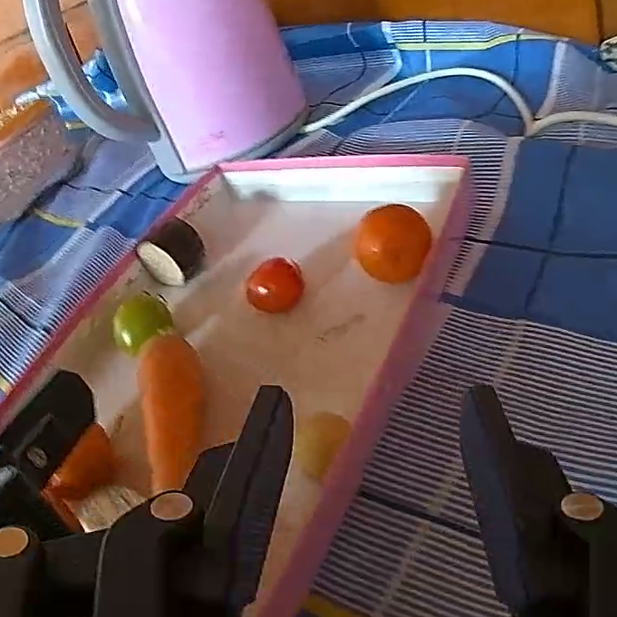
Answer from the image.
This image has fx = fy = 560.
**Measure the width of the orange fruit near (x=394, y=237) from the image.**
Around 3.6 cm, I'd say.

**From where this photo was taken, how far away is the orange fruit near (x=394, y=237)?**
The depth is 26.5 cm.

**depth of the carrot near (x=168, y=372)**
23.4 cm or so.

